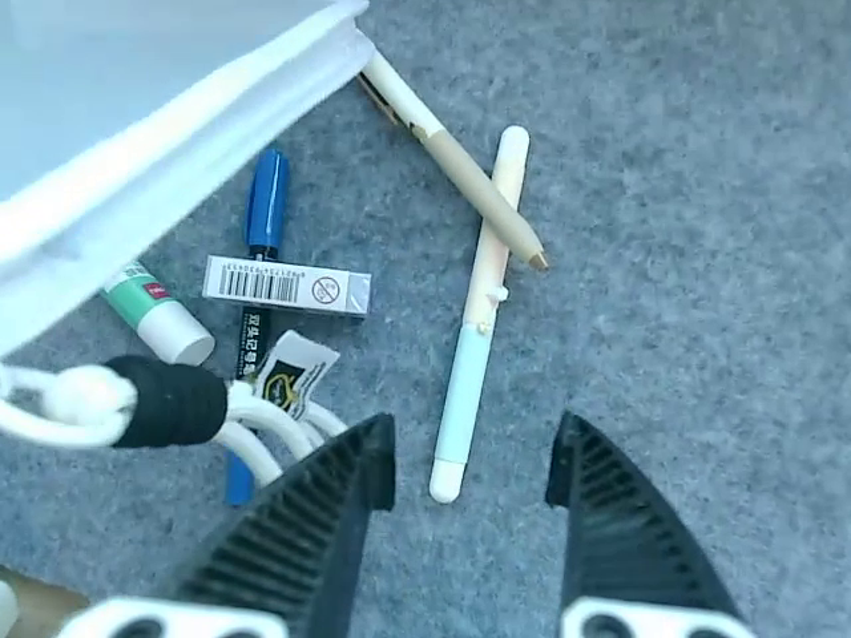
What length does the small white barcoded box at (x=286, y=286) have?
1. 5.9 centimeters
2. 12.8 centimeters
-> 1
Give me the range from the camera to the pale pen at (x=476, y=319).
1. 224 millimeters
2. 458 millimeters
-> 1
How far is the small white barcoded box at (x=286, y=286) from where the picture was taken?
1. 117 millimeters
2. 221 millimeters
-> 2
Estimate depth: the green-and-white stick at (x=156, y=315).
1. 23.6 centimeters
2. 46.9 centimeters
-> 1
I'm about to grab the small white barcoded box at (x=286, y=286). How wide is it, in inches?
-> 0.6 inches
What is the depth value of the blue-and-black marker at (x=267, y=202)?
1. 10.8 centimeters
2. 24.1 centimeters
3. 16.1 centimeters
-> 2
